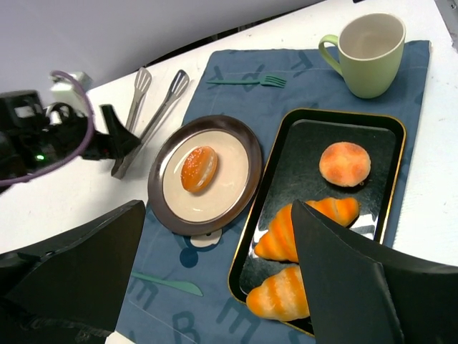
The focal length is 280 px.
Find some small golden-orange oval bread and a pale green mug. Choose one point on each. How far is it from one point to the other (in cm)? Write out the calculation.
Small golden-orange oval bread: pixel (344, 161), depth ≈ 38.0 cm
Pale green mug: pixel (369, 44), depth ≈ 39.9 cm
Gap across the image ≈ 17.5 cm
Depth gap = 39.9 - 38.0 = 1.9 cm
Distance = √(gap across the image² + depth gap²) = √(17.5² + 1.9²) = 17.6 cm
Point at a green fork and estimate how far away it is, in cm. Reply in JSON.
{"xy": [268, 80], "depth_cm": 53.0}
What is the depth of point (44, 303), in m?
0.07
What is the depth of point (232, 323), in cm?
39.9
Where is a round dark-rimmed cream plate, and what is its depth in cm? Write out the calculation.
Location: (187, 213)
Edges: (159, 220), (249, 129)
Span in pixels = √((249 - 159)² + (220 - 129)²) = 128 px
Real span ≈ 22.2 cm
Distance = focal length × real span / span in pixels = 280 × 22.2 / 128 = 48.6 cm
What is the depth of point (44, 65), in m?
0.73
